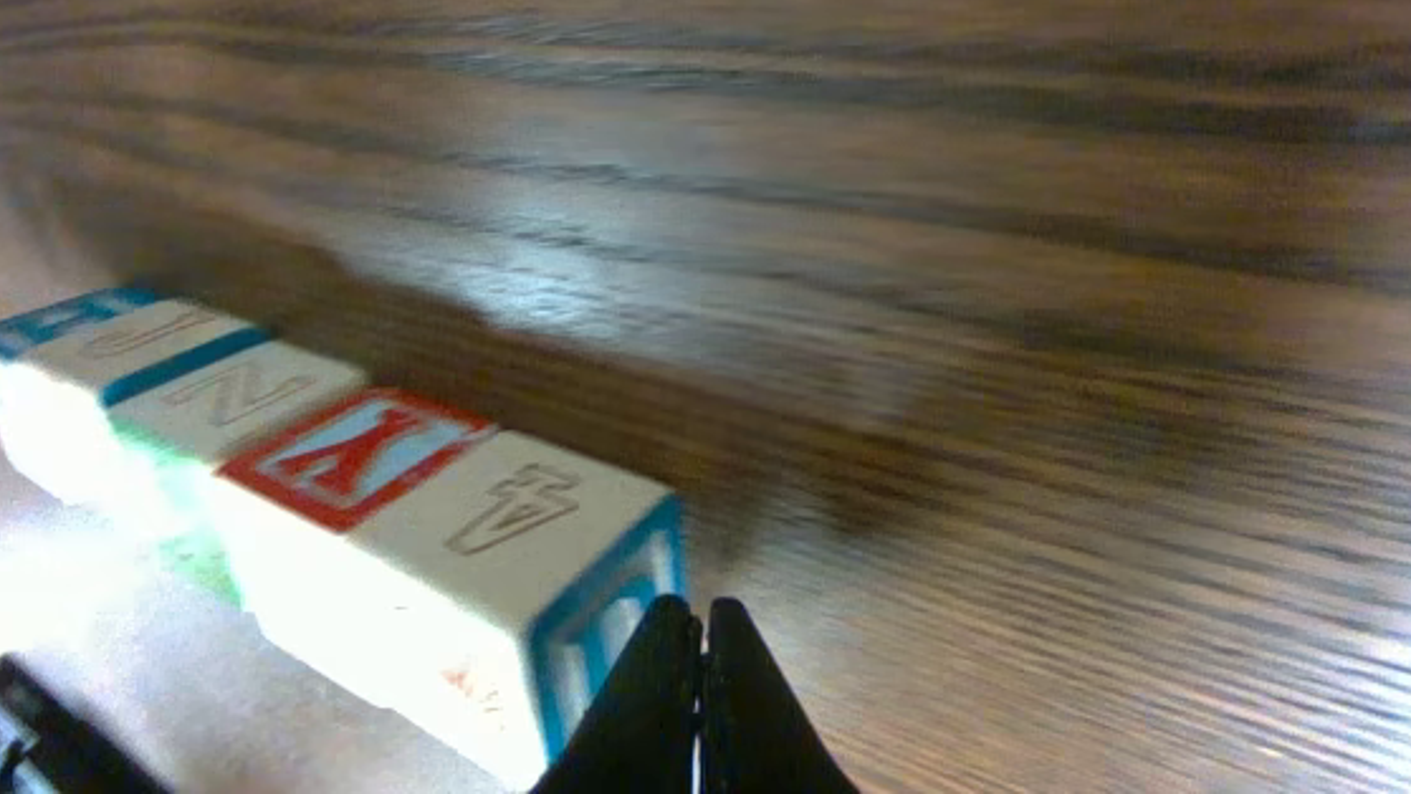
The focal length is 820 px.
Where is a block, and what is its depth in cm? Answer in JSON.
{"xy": [456, 562], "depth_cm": 9.5}
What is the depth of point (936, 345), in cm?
7.9
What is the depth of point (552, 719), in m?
0.092
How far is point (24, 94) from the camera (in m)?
0.173
